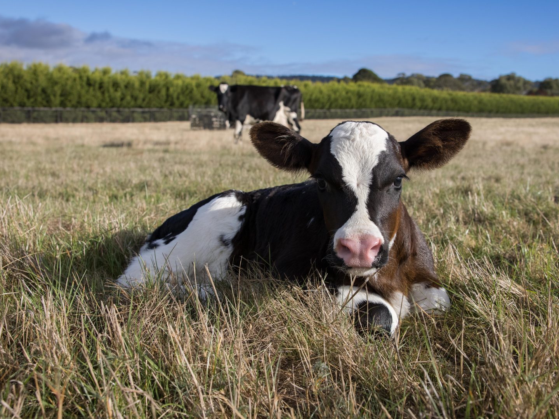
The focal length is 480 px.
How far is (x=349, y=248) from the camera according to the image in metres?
2.26

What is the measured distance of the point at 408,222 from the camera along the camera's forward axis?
9.91 ft

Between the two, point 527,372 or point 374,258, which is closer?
point 527,372

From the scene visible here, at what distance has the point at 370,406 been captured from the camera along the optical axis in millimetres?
1709

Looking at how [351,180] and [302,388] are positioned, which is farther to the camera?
[351,180]

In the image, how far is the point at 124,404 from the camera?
1604 mm

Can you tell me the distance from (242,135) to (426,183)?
1347cm

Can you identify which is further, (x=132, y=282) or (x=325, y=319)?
(x=132, y=282)

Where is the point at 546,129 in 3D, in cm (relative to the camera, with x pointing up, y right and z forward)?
(471, 1578, 2792)

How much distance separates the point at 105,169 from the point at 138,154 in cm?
365

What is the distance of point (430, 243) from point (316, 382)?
210 centimetres

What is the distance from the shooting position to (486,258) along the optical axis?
2.99 m

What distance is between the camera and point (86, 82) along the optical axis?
117 feet

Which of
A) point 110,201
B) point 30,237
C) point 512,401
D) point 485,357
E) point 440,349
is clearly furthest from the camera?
point 110,201

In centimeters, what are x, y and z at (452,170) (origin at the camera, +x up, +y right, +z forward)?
(79, 345, 953)

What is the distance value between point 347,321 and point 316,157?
110cm

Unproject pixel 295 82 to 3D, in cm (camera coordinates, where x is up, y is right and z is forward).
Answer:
(1208, 151, 4576)

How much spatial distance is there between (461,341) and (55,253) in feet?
8.76

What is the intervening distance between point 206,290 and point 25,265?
3.51ft

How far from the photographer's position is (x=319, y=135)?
68.1 ft

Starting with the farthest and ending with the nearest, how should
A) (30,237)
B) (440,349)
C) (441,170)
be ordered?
(441,170) → (30,237) → (440,349)

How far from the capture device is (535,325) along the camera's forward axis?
7.41 feet

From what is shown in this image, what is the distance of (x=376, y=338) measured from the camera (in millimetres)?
2354
